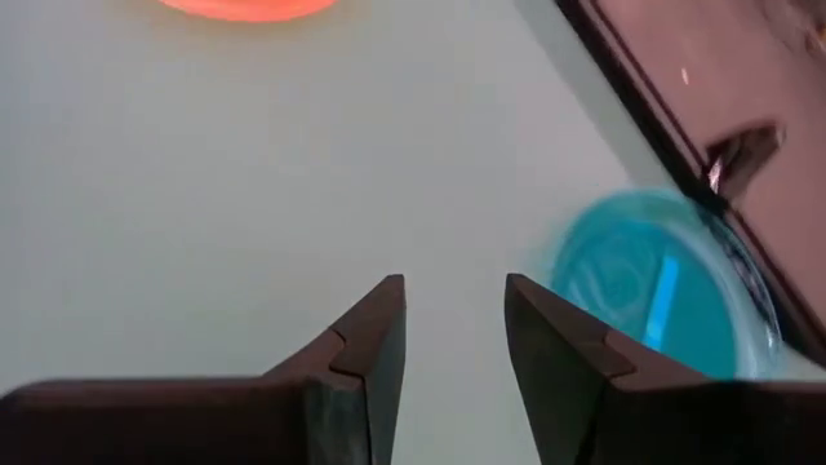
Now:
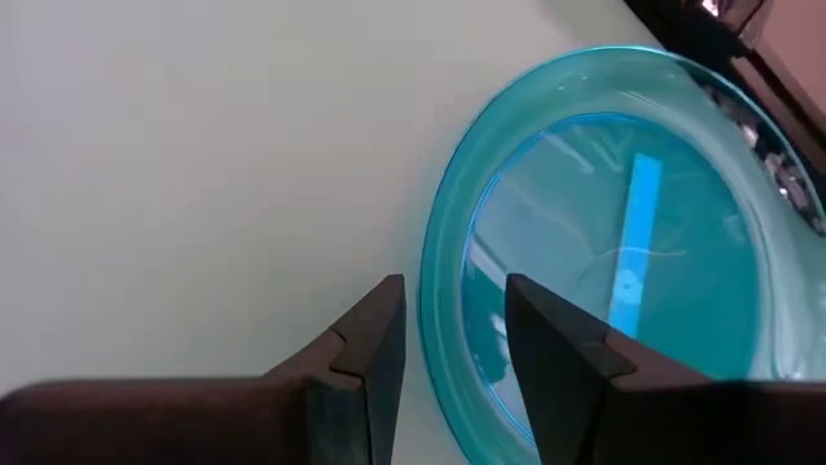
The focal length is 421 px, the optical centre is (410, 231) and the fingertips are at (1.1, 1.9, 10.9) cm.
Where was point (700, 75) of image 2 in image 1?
[705, 216]
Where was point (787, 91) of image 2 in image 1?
[757, 239]
